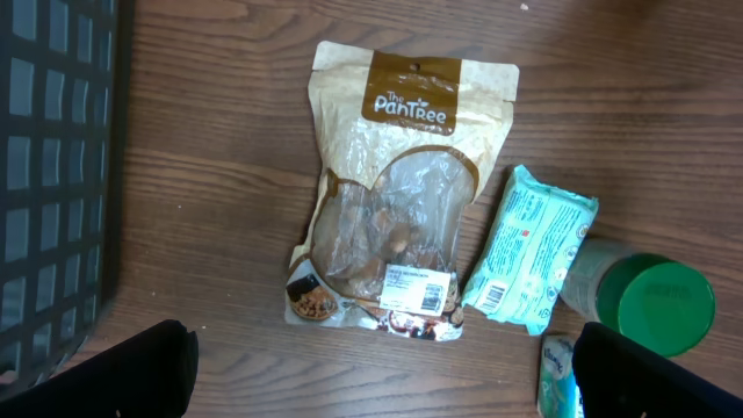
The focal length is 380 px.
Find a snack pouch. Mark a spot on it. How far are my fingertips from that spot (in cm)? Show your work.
Where the fingertips would meet: at (369, 343), depth ~ 9.5 cm
Snack pouch: at (413, 114), depth ~ 27.8 cm
Ahead = object depth - fingertip depth = 27.8 - 9.5 = 18.3 cm
Right of the fingertips ~ 3.1 cm
Down from the fingertips ~ -10.4 cm
Distance = sqrt(ahead**2 + right**2 + down**2) = sqrt(18.3**2 + 3.1**2 + (-10.4)**2) = 21.3 cm
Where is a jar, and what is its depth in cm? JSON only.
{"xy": [633, 290], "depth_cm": 24.2}
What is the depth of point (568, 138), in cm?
31.4
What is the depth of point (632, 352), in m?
0.074
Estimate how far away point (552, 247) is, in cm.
29.7
